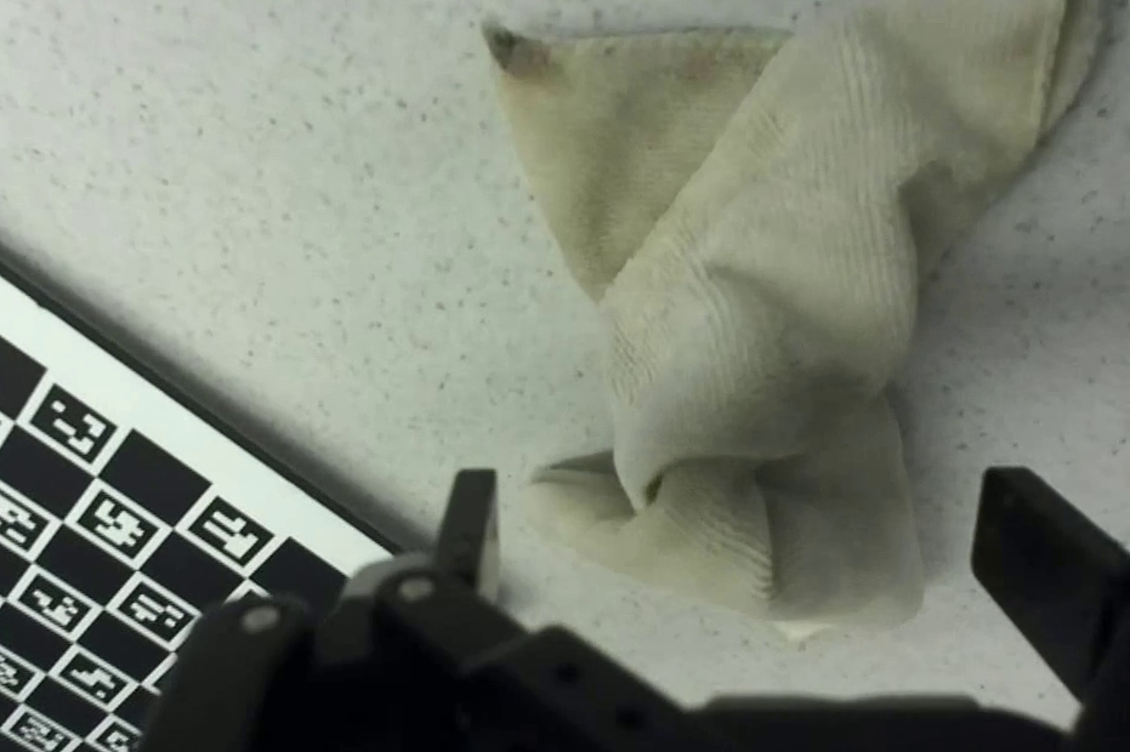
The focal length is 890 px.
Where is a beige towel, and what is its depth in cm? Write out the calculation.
Position in the image: (776, 298)
Edges: (794, 31), (855, 627)
Size in pixels = √((855 − 794)² + (627 − 31)²) = 599 px
True size ≈ 14.4 cm
Depth = focal length × true size ÷ size in pixels = 890 × 14.4 ÷ 599 = 21.4 cm
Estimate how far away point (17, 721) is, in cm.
39.2
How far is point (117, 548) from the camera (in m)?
0.318
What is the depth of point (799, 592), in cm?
19.5
